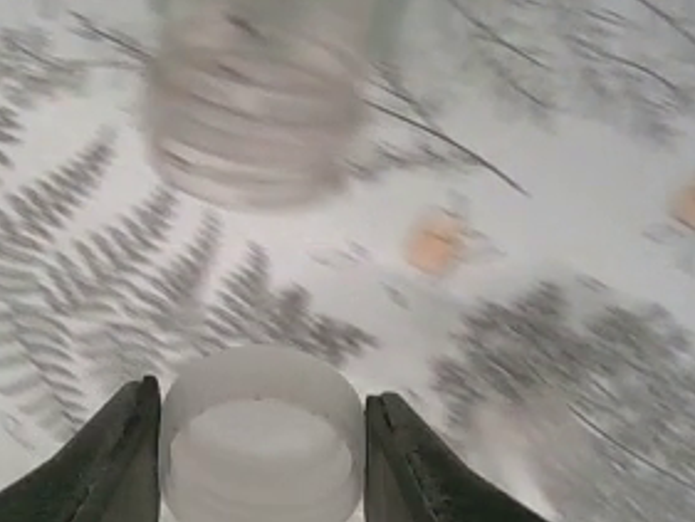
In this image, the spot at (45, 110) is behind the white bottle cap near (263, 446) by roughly 6 cm.
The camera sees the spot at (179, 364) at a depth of 25 cm.
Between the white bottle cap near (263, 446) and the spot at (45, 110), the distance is 10 cm.
